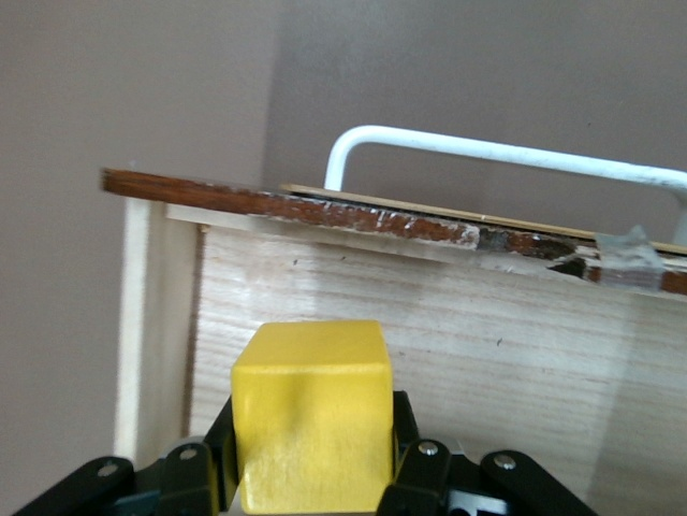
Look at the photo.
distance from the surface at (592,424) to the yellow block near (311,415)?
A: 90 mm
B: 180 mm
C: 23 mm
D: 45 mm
B
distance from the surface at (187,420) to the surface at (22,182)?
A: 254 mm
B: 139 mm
A
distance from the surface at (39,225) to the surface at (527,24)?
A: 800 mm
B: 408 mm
B
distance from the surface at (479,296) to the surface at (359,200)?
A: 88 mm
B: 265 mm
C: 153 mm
A
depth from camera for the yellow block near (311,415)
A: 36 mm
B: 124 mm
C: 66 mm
B
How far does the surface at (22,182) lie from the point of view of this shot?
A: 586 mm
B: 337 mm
B
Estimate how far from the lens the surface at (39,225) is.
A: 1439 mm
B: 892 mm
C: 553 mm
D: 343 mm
D
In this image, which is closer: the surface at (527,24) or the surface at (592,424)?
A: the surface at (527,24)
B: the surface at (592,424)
B
